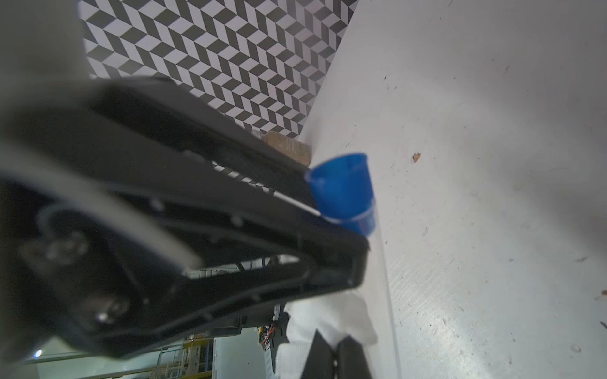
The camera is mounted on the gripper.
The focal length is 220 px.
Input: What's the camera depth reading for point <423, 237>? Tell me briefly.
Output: Roughly 19.6 cm.
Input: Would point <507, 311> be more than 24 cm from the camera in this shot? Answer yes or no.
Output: no
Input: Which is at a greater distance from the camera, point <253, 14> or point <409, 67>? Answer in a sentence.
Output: That's point <253, 14>.
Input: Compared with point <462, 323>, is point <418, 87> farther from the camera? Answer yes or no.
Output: yes
